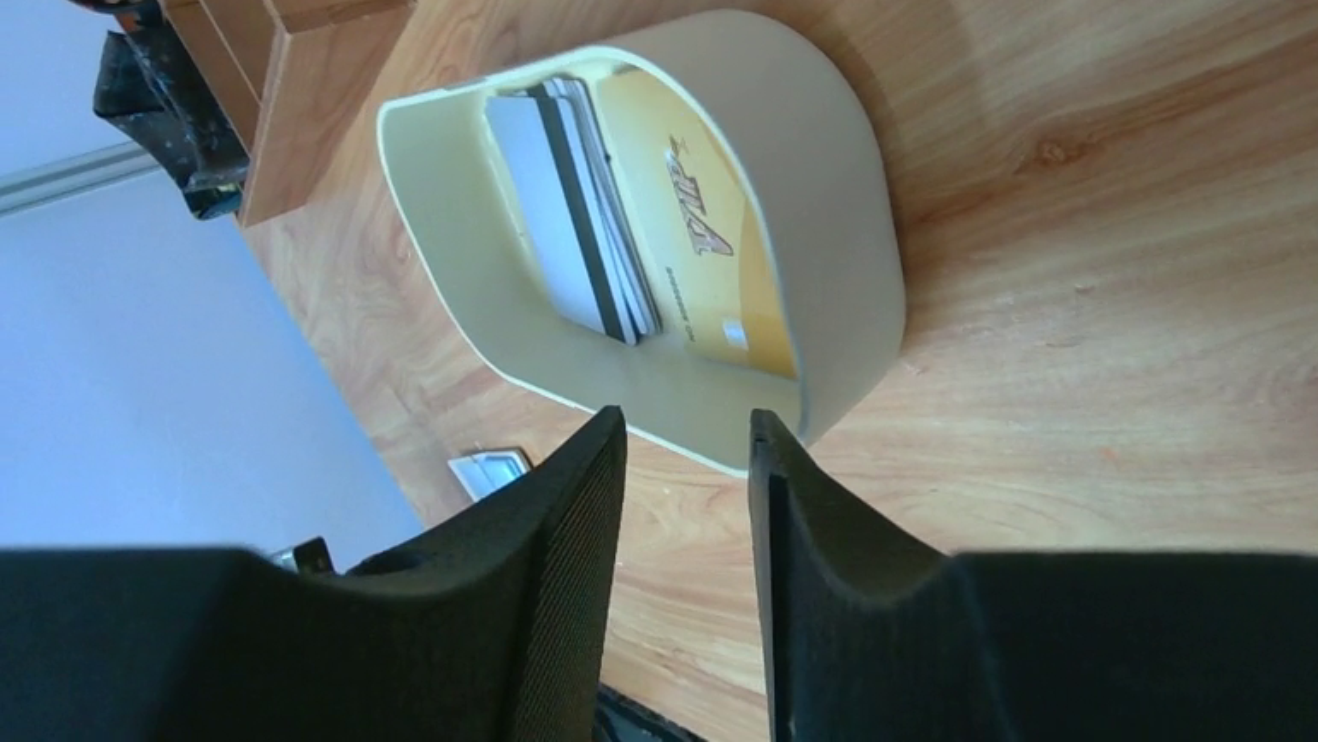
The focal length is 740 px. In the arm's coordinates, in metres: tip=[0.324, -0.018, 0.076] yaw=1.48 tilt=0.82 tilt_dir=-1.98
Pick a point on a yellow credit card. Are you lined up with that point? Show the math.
Yellow credit card: pixel (681, 194)
Where the gripper would land if lowered straight down: (866, 307)
Error right in the image ≈ -0.057 m
Error up in the image ≈ 0.015 m
Image right, in the arm's axes = (cos(yaw), sin(yaw)) = (cos(1.48), sin(1.48)) = (0.091, 0.996)
Image up, in the arm's axes = (-sin(yaw), cos(yaw)) = (-0.996, 0.091)
Move = error right · image right + error up · image up = -0.057 · (0.091, 0.996) + 0.015 · (-0.996, 0.091) = (-0.020, -0.055) m
Goal = tip + move = (0.324, -0.018) + (-0.020, -0.055) = (0.304, -0.073) m
Distance to move = √((-0.020)² + (-0.055)²) = 0.059 m
Lined up (within 0.02 m)? 0.059 ≥ 0.02, so no
